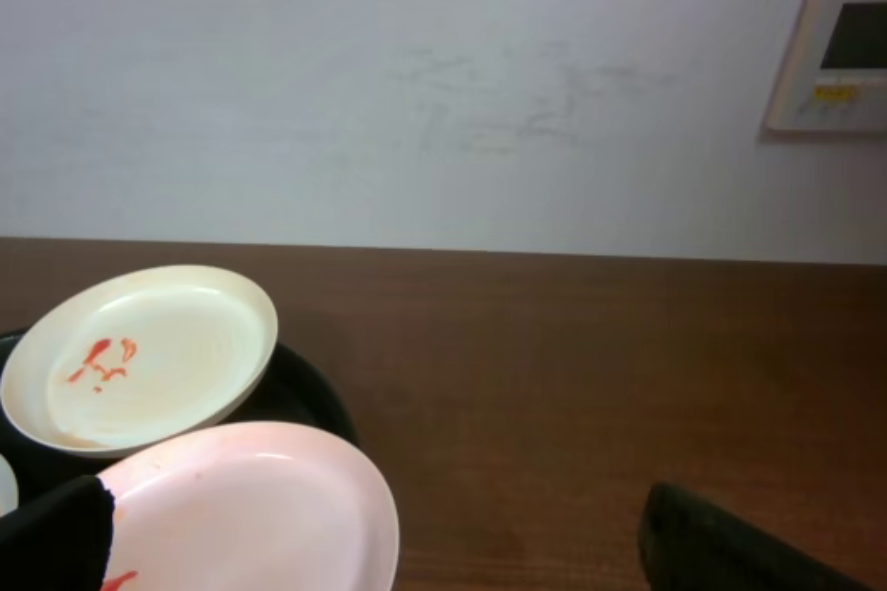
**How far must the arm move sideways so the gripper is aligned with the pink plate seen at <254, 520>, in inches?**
Maybe 2.5 inches left.

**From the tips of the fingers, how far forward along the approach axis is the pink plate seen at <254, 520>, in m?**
0.141 metres.

